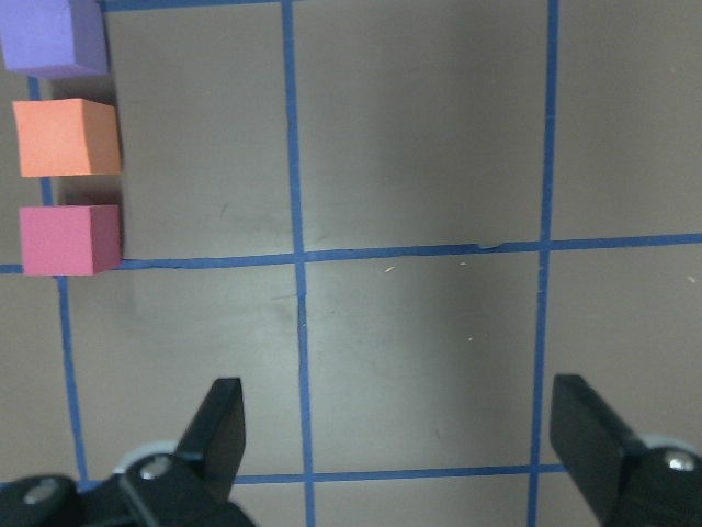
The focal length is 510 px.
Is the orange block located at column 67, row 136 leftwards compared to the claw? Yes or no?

yes

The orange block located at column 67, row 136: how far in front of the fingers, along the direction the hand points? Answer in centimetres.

28.2 centimetres ahead.

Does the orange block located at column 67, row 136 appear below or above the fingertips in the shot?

In the shot, the orange block located at column 67, row 136 is above the fingertips.

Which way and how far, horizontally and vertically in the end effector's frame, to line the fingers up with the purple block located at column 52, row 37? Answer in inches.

Go 10.4 inches to the left and 6.4 inches up.

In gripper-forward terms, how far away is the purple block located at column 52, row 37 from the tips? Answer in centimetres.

I'd say 28.4 centimetres.

